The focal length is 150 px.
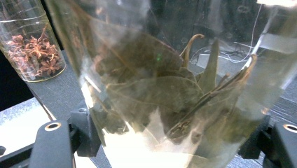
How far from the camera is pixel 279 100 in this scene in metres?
0.188

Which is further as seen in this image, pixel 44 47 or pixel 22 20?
pixel 44 47

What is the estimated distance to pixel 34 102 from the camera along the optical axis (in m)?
1.200

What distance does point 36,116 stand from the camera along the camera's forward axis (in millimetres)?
1082

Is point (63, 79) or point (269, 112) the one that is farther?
point (63, 79)

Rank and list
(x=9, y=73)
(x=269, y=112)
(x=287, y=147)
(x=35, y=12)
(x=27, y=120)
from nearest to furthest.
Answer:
1. (x=287, y=147)
2. (x=269, y=112)
3. (x=35, y=12)
4. (x=9, y=73)
5. (x=27, y=120)

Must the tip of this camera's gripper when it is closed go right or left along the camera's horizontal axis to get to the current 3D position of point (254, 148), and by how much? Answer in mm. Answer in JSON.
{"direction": "right", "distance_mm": 43}

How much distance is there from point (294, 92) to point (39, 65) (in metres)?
0.348

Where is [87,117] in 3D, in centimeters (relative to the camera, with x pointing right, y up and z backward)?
(-2.8, -1.6, -7.0)

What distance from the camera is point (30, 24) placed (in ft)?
0.642

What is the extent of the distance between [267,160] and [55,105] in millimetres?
200

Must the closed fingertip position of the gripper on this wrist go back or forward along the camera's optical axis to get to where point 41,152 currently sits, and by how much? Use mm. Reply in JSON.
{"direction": "back", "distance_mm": 60}

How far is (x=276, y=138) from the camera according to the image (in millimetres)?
61

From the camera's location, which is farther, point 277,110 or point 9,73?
point 9,73

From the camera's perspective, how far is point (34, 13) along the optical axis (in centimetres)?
19.7

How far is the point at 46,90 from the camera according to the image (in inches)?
8.00

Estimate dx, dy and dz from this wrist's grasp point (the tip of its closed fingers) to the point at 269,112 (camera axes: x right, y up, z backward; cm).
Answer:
(13.2, -2.7, -6.3)

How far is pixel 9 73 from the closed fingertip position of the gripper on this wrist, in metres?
1.214

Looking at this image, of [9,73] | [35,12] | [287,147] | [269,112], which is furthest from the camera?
[9,73]

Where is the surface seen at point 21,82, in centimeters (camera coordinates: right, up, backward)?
(-85.9, 0.6, -102.2)

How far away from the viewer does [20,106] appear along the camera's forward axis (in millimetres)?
1165

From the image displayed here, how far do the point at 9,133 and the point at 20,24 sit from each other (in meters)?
1.142

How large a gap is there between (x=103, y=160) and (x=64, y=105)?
3.95 inches

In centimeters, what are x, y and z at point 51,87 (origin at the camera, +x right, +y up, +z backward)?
(-13.3, -0.5, -20.9)

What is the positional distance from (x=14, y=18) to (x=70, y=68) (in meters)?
0.089

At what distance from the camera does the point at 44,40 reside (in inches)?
8.24
